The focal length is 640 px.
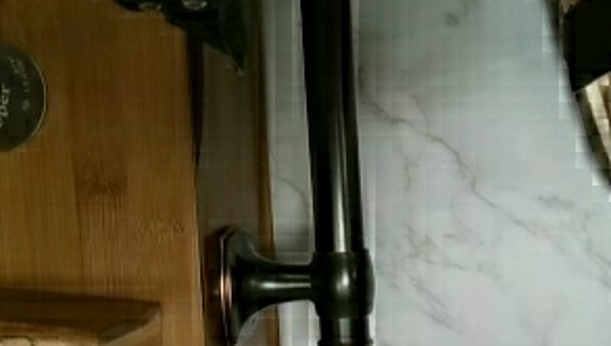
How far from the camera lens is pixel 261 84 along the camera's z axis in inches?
14.28

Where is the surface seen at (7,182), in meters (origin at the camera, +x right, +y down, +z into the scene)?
(-0.119, 0.004, 0.252)

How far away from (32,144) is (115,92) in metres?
0.041

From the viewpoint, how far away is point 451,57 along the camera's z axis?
1.142 ft

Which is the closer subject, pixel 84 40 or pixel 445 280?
pixel 84 40

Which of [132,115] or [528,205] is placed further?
[528,205]

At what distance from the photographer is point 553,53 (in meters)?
0.338

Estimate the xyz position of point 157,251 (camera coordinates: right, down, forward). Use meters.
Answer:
(-0.056, 0.030, 0.241)

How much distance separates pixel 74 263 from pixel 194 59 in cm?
9.2

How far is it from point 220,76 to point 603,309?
0.742ft

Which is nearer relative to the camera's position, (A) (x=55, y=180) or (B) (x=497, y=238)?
(A) (x=55, y=180)

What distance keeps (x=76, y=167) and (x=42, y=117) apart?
0.93 inches

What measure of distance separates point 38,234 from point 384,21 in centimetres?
21.0

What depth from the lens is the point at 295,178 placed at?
1.189 feet

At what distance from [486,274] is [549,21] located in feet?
0.439

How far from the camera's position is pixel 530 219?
341mm

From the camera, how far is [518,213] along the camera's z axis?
0.342 meters

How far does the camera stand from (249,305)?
0.894 ft

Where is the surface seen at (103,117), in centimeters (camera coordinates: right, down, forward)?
(-7.7, -2.1, 24.4)

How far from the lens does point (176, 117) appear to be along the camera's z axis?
0.786ft

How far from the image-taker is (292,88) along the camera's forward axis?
364mm
